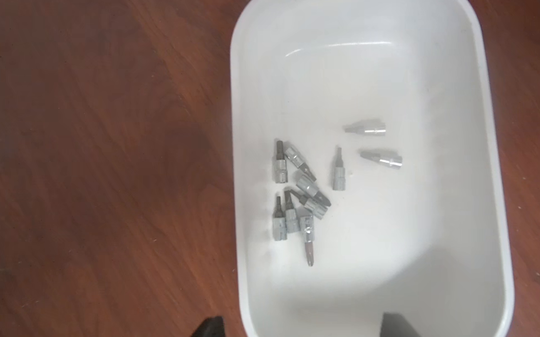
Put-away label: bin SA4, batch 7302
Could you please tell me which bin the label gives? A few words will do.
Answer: Bin SA4
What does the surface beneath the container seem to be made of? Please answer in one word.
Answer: Wood
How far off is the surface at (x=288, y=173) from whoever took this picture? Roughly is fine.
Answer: about 241 millimeters
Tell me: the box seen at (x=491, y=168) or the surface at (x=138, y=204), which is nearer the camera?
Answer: the box seen at (x=491, y=168)
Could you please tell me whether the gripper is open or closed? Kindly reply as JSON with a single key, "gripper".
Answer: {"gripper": "open"}
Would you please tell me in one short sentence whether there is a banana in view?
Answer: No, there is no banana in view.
